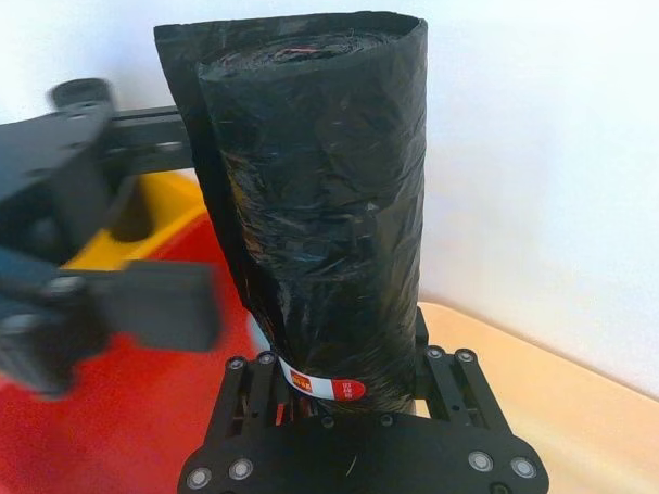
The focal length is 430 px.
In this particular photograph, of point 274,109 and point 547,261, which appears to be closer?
point 274,109

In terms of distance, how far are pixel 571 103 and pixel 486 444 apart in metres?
0.161

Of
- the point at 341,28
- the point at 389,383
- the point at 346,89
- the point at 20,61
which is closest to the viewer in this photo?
the point at 346,89

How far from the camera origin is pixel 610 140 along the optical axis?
0.190 m

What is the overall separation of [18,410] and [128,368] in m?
0.078

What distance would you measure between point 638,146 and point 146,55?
1.146ft

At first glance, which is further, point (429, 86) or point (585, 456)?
point (585, 456)

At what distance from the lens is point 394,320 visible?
110mm

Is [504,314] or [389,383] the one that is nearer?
[389,383]

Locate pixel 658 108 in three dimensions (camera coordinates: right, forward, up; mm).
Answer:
(135, 173, 57)

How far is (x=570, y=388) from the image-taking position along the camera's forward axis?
11.09 inches

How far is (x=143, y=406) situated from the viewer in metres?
0.328

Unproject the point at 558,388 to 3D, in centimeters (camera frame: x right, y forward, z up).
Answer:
(15.6, 28.7, -9.6)

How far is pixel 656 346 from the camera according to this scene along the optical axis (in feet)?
0.786

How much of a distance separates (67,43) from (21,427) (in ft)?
1.103

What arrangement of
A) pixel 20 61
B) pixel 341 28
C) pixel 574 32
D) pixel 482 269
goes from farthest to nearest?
pixel 20 61
pixel 482 269
pixel 574 32
pixel 341 28

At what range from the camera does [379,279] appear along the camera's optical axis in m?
0.097

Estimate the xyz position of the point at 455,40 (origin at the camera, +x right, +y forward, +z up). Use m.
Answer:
(0.062, 0.206, 0.101)

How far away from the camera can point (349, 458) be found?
0.331ft

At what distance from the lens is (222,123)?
7.9cm

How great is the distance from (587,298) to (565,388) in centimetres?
7.5

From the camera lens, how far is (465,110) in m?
0.225

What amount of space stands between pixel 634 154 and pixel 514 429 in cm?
22.2
